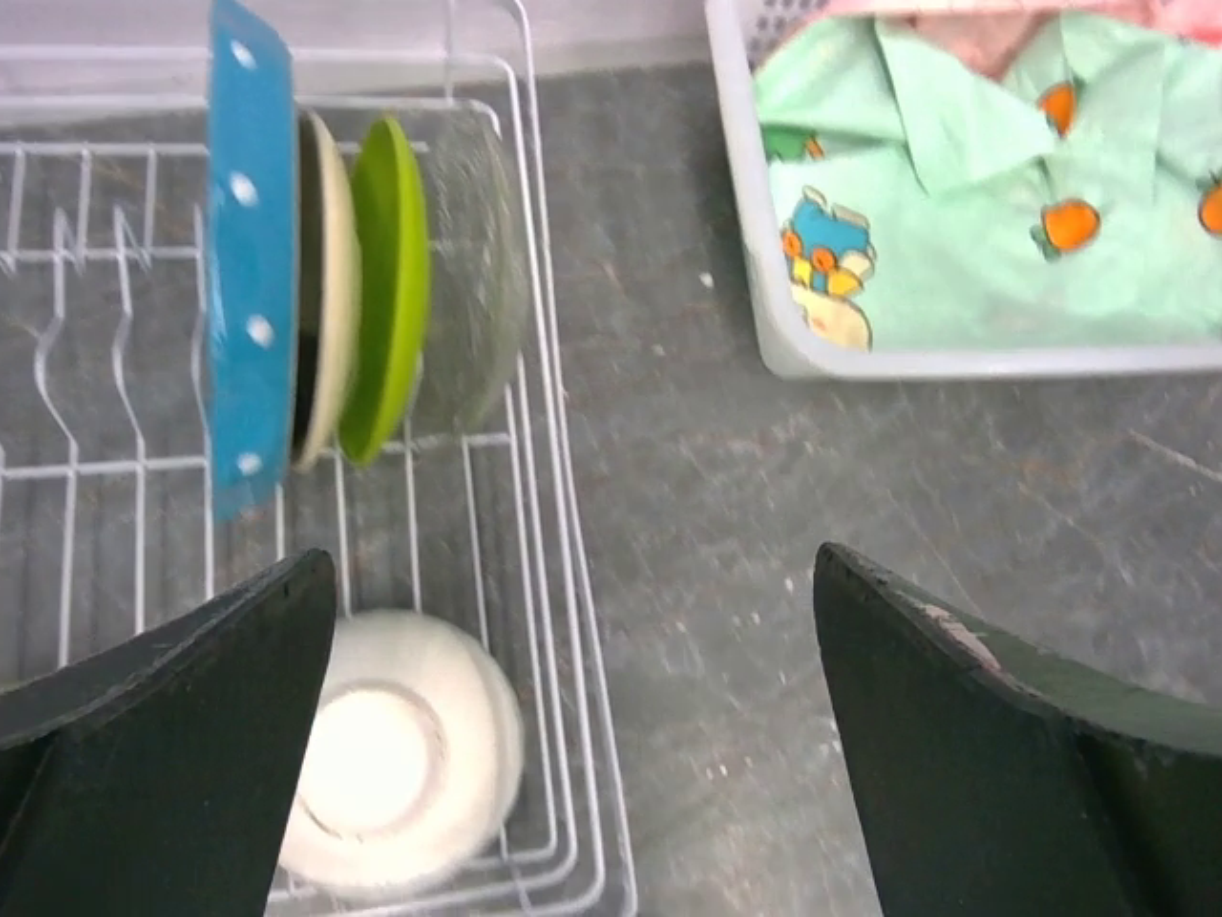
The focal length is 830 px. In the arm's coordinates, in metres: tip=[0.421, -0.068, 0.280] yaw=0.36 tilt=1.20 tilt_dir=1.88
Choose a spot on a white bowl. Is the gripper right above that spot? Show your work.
White bowl: pixel (379, 755)
Where the gripper would land: (500, 670)
Gap right in the picture ≈ -0.047 m
Gap up in the picture ≈ -0.036 m
Picture right, in the arm's axes = (cos(yaw), sin(yaw)) = (cos(0.36), sin(0.36)) = (0.936, 0.352)
Picture up, in the arm's axes = (-sin(yaw), cos(yaw)) = (-0.352, 0.936)
Move = gap right × picture right + gap up × picture up = -0.047 × (0.936, 0.352) + (-0.036) × (-0.352, 0.936) = (-0.031, -0.050) m
Target = tip + move = (0.421, -0.068) + (-0.031, -0.050) = (0.390, -0.118) m
Length of the move = √((-0.031)² + (-0.050)²) = 0.059 m
Lined up (within 0.02 m)? 0.059 ≥ 0.02, so no
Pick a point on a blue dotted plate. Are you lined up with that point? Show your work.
Blue dotted plate: pixel (251, 268)
Where the gripper would land: (500, 670)
Gap right in the picture ≈ -0.086 m
Gap up in the picture ≈ 0.104 m
Picture right, in the arm's axes = (cos(yaw), sin(yaw)) = (cos(0.36), sin(0.36)) = (0.936, 0.352)
Picture up, in the arm's axes = (-sin(yaw), cos(yaw)) = (-0.352, 0.936)
Move = gap right × picture right + gap up × picture up = -0.086 × (0.936, 0.352) + 0.104 × (-0.352, 0.936) = (-0.117, 0.067) m
Target = tip + move = (0.421, -0.068) + (-0.117, 0.067) = (0.304, -0.001) m
Length of the move = √((-0.117)² + 0.067²) = 0.135 m
Lined up (within 0.02 m)? 0.135 ≥ 0.02, so no
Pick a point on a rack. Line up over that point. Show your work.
Rack: pixel (8, 383)
Where the gripper would land: (500, 670)
Gap right in the picture ≈ -0.244 m
Gap up in the picture ≈ 0.136 m
Picture right, in the arm's axes = (cos(yaw), sin(yaw)) = (cos(0.36), sin(0.36)) = (0.936, 0.352)
Picture up, in the arm's axes = (-sin(yaw), cos(yaw)) = (-0.352, 0.936)
Move = gap right × picture right + gap up × picture up = -0.244 × (0.936, 0.352) + 0.136 × (-0.352, 0.936) = (-0.276, 0.041) m
Target = tip + move = (0.421, -0.068) + (-0.276, 0.041) = (0.145, -0.027) m
Length of the move = √((-0.276)² + 0.041²) = 0.279 m
Lined up already (within 0.02 m)? 0.279 ≥ 0.02, so no
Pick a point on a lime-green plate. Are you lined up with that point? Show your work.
Lime-green plate: pixel (388, 287)
Where the gripper would land: (500, 670)
Gap right in the picture ≈ -0.051 m
Gap up in the picture ≈ 0.127 m
Picture right, in the arm's axes = (cos(yaw), sin(yaw)) = (cos(0.36), sin(0.36)) = (0.936, 0.352)
Picture up, in the arm's axes = (-sin(yaw), cos(yaw)) = (-0.352, 0.936)
Move = gap right × picture right + gap up × picture up = -0.051 × (0.936, 0.352) + 0.127 × (-0.352, 0.936) = (-0.092, 0.101) m
Target = tip + move = (0.421, -0.068) + (-0.092, 0.101) = (0.329, 0.033) m
Length of the move = √((-0.092)² + 0.101²) = 0.137 m
Lined up (within 0.02 m)? 0.137 ≥ 0.02, so no
